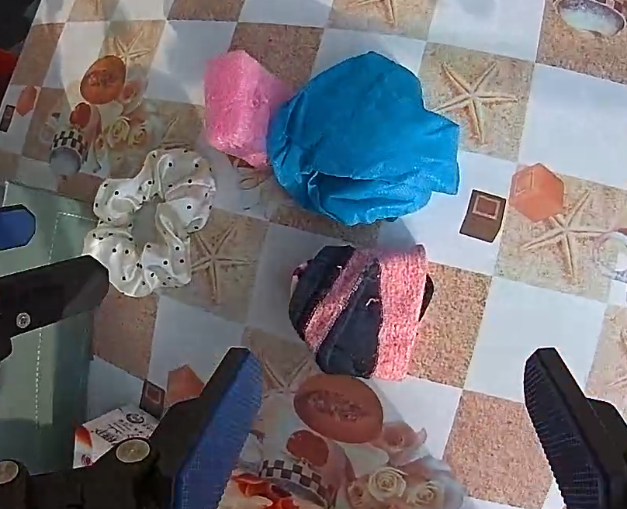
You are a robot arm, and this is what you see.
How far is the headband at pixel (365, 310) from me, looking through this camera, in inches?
Its depth is about 8.9 inches.
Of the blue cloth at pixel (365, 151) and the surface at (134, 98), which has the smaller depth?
The blue cloth at pixel (365, 151) is closer.
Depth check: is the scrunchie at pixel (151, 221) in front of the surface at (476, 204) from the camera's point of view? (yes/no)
no
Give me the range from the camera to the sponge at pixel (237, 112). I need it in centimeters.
21.9 centimeters or so.
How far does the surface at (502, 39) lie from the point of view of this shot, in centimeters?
Maybe 24.4 centimeters.
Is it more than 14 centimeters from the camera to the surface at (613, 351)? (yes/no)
yes
